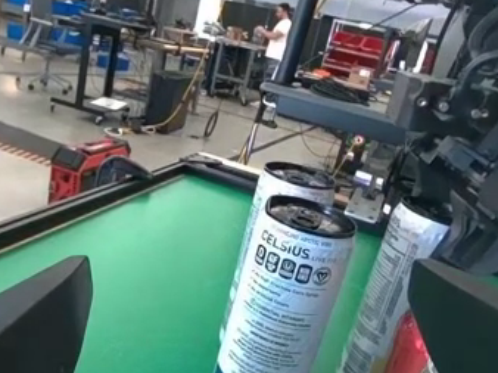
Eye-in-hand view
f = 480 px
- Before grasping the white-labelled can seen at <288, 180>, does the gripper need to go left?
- no
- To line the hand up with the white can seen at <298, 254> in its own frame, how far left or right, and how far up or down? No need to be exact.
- right by 0.03 m, down by 0.06 m
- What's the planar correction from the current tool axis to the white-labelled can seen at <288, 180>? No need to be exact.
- right by 0.04 m, down by 0.04 m
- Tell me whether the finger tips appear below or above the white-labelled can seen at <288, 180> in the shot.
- below
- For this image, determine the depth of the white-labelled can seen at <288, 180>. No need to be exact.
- around 0.30 m
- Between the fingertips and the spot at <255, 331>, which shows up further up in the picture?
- the fingertips
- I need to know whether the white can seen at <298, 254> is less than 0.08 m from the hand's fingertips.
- no
